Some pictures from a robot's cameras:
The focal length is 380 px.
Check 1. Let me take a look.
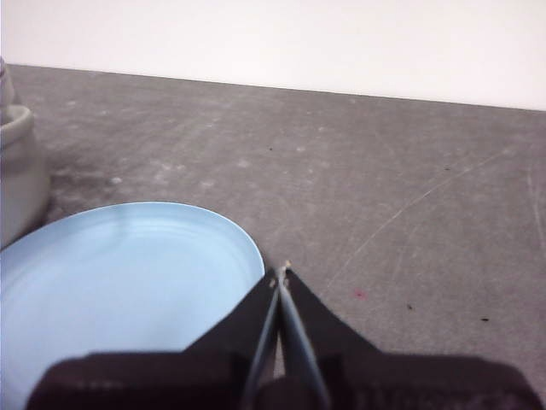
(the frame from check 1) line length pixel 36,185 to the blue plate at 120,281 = 10.5 centimeters
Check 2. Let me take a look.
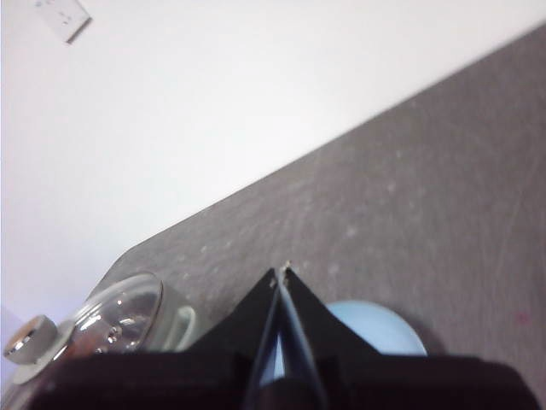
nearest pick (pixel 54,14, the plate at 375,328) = the plate at 375,328
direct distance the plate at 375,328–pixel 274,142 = 55.4 centimeters
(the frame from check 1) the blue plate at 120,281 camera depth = 29.8 centimeters
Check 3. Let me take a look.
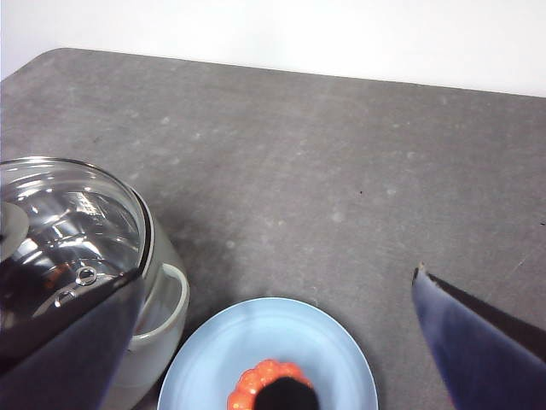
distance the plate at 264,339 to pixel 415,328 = 16.0 centimeters
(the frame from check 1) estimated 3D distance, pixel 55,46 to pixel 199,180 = 62.3 centimeters
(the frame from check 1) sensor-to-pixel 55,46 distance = 81.8 centimeters
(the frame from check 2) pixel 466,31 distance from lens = 66.3 centimeters
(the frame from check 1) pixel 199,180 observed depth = 43.8 centimeters
